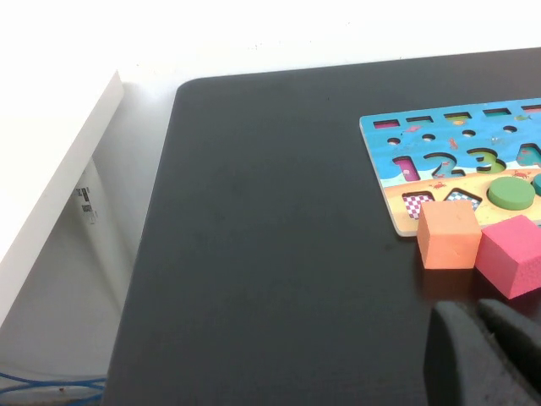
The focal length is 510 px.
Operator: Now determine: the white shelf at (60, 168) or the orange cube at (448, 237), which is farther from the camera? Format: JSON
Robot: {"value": "white shelf"}
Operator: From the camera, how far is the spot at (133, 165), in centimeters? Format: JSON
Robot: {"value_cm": 69}
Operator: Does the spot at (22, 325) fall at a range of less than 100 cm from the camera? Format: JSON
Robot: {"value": true}
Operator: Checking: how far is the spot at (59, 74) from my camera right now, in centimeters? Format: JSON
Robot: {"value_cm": 60}
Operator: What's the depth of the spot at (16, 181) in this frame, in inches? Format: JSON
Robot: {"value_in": 17}
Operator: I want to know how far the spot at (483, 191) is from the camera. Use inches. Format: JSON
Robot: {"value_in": 17}
